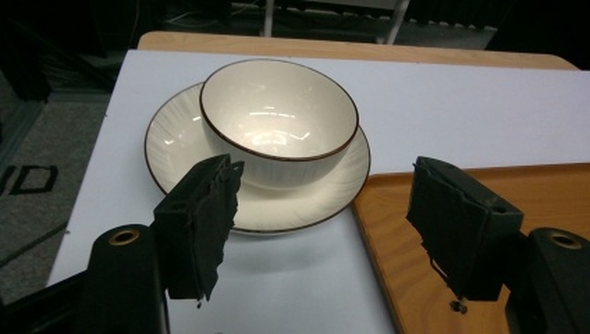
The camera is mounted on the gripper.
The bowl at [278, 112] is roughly 11 centimetres across.
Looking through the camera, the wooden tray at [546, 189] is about 30 centimetres away.
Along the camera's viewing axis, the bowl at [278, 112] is 27 centimetres out.
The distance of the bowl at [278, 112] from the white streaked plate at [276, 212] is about 9 centimetres.
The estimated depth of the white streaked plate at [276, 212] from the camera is 23 centimetres.
